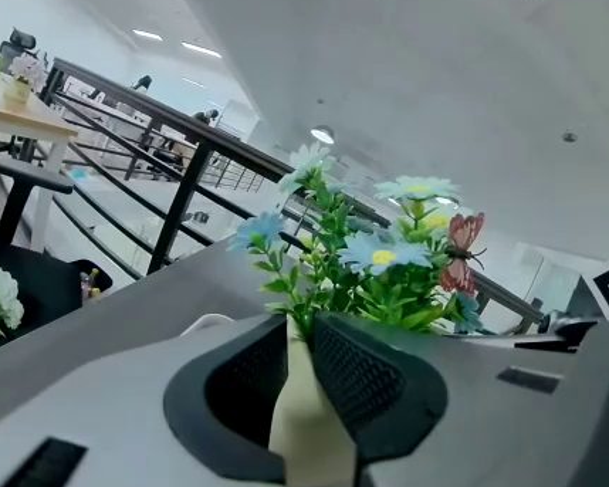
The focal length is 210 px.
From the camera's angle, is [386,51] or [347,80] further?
[347,80]

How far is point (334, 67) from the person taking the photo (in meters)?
3.029

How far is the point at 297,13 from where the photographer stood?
1.998 m

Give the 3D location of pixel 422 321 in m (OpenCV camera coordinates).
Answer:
(0.098, 0.069, 0.168)

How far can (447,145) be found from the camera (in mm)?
3671

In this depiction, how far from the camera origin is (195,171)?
744 millimetres

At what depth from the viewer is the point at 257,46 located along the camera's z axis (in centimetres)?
223.2

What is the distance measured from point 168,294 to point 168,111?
2.684 feet

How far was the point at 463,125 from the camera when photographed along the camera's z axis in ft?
9.638

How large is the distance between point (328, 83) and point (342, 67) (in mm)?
566

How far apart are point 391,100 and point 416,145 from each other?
142.2 cm

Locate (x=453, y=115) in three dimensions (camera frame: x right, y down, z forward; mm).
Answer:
(2633, -2123, 2862)

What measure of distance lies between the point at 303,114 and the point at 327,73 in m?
1.826

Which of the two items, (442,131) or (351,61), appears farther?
(442,131)

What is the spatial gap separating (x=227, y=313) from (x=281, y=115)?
562.0cm

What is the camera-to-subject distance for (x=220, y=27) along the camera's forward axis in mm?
1605

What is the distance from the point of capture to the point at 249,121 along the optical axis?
456.0cm

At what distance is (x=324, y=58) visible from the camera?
290.6 centimetres

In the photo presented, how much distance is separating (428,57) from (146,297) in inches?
147.12

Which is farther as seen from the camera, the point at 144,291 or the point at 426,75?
the point at 426,75

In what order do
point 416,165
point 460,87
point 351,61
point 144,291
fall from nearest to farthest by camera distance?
point 144,291
point 460,87
point 351,61
point 416,165

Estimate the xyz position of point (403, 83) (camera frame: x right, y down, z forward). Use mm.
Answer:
(1678, -2592, 2740)

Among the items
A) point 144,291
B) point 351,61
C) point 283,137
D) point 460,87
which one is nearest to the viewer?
point 144,291
